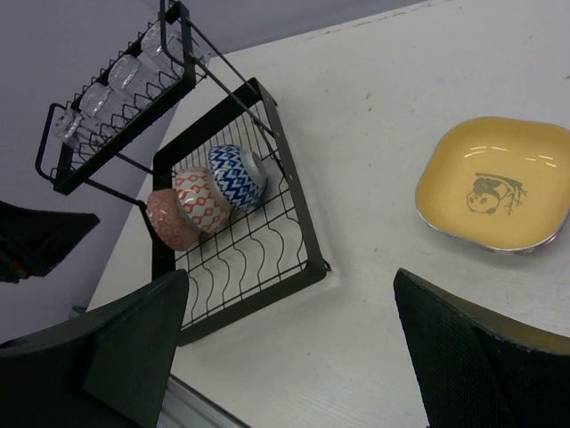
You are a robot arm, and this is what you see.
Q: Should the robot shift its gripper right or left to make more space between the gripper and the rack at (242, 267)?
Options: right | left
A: right
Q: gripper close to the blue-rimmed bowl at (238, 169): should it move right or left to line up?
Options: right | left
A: left
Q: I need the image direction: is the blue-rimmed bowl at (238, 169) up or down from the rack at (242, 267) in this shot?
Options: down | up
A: up
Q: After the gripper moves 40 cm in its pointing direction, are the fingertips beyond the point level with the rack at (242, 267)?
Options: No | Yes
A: Yes
